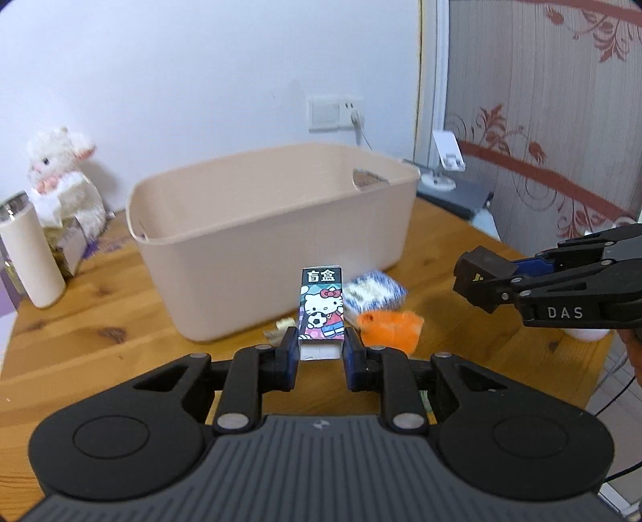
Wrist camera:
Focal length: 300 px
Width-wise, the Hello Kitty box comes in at two centimetres.
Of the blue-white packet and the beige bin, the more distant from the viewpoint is the blue-white packet.
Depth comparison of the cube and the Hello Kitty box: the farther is the cube.
